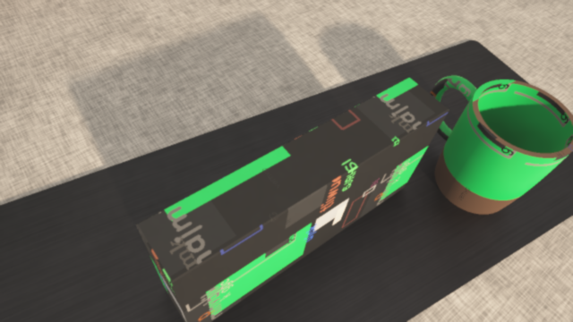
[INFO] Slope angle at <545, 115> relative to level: 90°
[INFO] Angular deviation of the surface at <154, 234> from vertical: 90°
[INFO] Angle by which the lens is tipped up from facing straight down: 36°
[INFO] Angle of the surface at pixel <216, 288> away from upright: 0°
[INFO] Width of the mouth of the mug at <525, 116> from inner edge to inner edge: 6.6 cm
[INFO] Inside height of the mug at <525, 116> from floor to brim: 7.7 cm
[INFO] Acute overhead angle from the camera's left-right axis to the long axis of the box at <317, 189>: 37°
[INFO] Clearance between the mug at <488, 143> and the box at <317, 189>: 2.6 cm
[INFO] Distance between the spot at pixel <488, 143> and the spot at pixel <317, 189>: 13.6 cm
